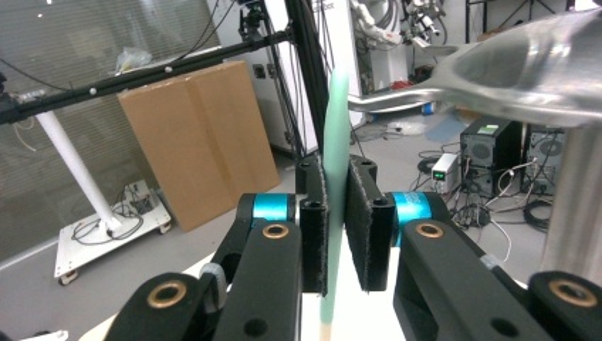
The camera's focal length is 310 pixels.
[request] Looking at this photo, what's the depth of the point at <181, 198>?
A. 332 cm
B. 187 cm
C. 589 cm
D. 105 cm
[reply] B. 187 cm
[request] I'm trying to figure out if the point at <151, 159> or the point at <91, 117> is closer to the camera. Which?
A. the point at <91, 117>
B. the point at <151, 159>
[reply] B. the point at <151, 159>
[request] At what distance from the camera does the point at <273, 139> appear?
A. 138 cm
B. 254 cm
[reply] B. 254 cm
